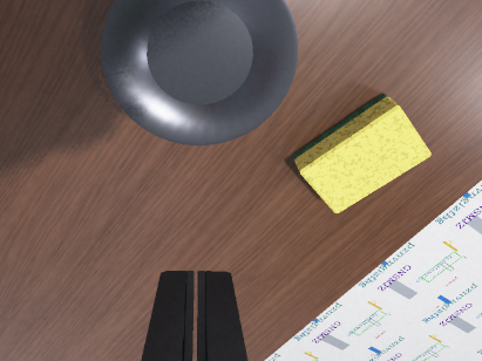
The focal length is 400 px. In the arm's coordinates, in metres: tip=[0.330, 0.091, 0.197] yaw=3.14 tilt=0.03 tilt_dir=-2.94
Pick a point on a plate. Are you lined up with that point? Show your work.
Plate: pixel (199, 48)
Spot straight below the gripper: (191, 52)
Error right in the picture ≈ 0.007 m
Error up in the picture ≈ 0.003 m
Picture right, in the arm's axes = (cos(yaw), sin(yaw)) = (cos(3.14), sin(3.14)) = (-1.000, 0.002)
Picture up, in the arm's axes = (-sin(yaw), cos(yaw)) = (-0.002, -1.000)
Move = error right × picture right + error up × picture up = 0.007 × (-1.000, 0.002) + 0.003 × (-0.002, -1.000) = (-0.007, -0.003) m
Goal = tip + move = (0.330, 0.091) + (-0.007, -0.003) = (0.323, 0.088) m
Distance to move = √((-0.007)² + (-0.003)²) = 0.008 m
Lined up (within 0.02 m)? 0.008 < 0.02, so yes
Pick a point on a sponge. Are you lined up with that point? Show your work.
Sponge: pixel (361, 154)
Spot straight below the gripper: (191, 52)
Error right in the picture ≈ 0.136 m
Error up in the picture ≈ -0.076 m
Picture right, in the arm's axes = (cos(yaw), sin(yaw)) = (cos(3.14), sin(3.14)) = (-1.000, 0.002)
Picture up, in the arm's axes = (-sin(yaw), cos(yaw)) = (-0.002, -1.000)
Move = error right × picture right + error up × picture up = 0.136 × (-1.000, 0.002) + (-0.076) × (-0.002, -1.000) = (-0.136, 0.076) m
Goal = tip + move = (0.330, 0.091) + (-0.136, 0.076) = (0.194, 0.167) m
Distance to move = √((-0.136)² + 0.076²) = 0.156 m
Lined up (within 0.02 m)? 0.156 ≥ 0.02, so no
